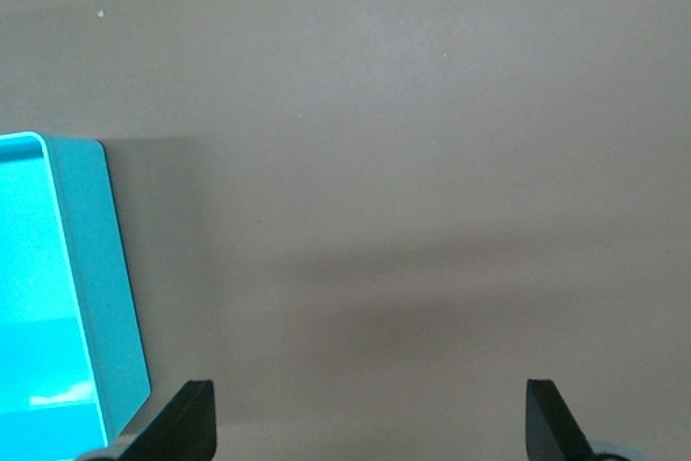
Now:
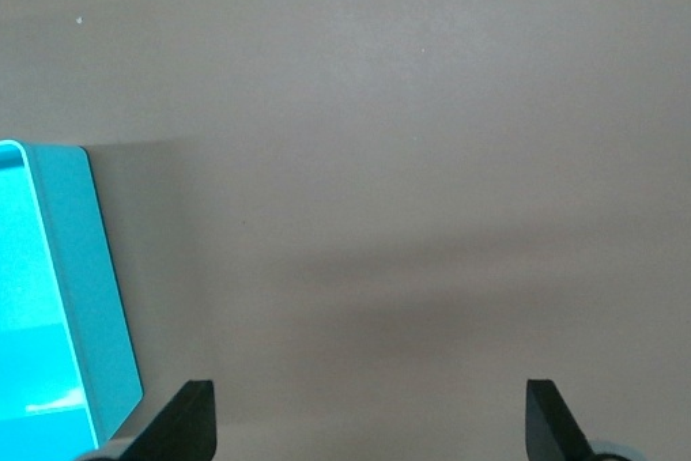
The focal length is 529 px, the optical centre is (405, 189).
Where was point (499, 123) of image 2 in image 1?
[519, 130]
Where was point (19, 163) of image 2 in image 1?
[38, 155]
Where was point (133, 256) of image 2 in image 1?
[146, 252]
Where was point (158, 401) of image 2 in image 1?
[162, 400]
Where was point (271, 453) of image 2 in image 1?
[277, 454]
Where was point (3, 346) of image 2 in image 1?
[11, 338]
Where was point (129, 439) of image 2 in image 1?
[132, 438]
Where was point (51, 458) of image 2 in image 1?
[55, 453]
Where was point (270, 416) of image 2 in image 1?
[277, 417]
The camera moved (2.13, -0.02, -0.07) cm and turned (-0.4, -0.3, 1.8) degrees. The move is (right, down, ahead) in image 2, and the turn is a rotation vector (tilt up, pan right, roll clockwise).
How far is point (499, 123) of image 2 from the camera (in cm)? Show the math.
In image 1: (519, 130)
Lens distortion: small
With the camera's turn undone = (519, 130) rotated by (0.4, 0.3, -1.8) degrees = (520, 123)
Parallax in x = 520 - 499 = 21 px
Pixels from centre = 520 - 405 = 115 px
Depth = (focal length · move right - pixels from centre · move ahead) / parallax = (529 · 2.13 - 115 · (-0.07)) / 21 = (1126.77 - (-8.05)) / 21 = 1134.82 / 21 = 54.0 cm
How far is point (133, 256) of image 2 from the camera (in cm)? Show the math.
In image 1: (146, 252)
Lens distortion: small
With the camera's turn undone = (146, 252) rotated by (0.4, 0.3, -1.8) degrees = (152, 256)
Parallax in x = 152 - 133 = 19 px
Pixels from centre = 152 - 405 = -253 px
Depth = (focal length · move right - pixels from centre · move ahead) / parallax = (529 · 2.13 - (-253) · (-0.07)) / 19 = (1126.77 - 17.71) / 19 = 1109.06 / 19 = 58.4 cm
